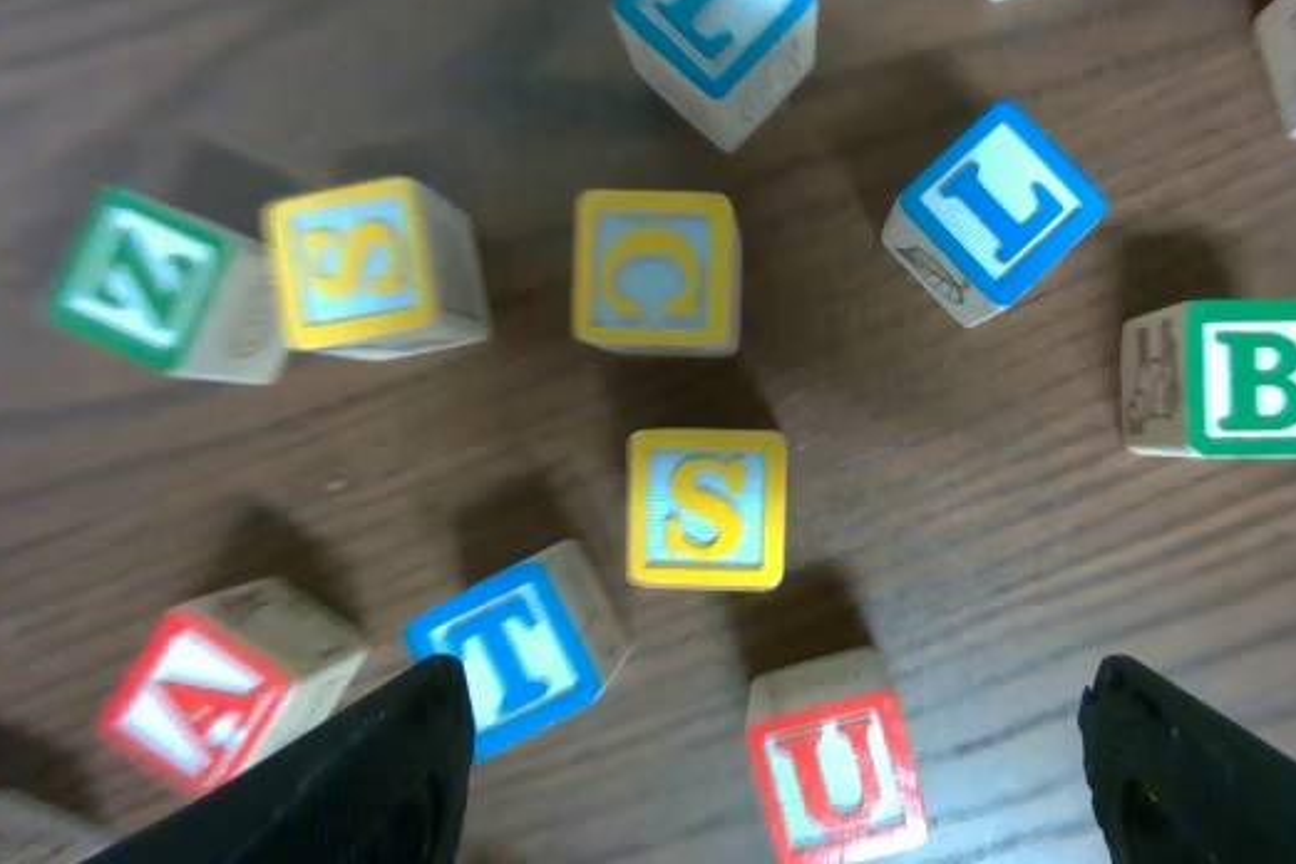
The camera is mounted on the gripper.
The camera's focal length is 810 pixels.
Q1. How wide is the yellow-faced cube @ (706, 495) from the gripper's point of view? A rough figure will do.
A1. Maybe 1 in.

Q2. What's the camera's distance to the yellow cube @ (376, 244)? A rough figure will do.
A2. Estimated at 6 in.

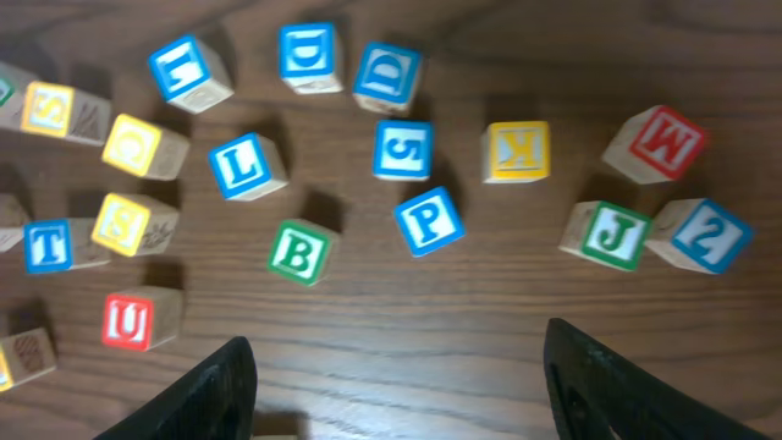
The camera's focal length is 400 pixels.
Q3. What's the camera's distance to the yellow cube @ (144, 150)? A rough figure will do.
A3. Estimated at 9 in.

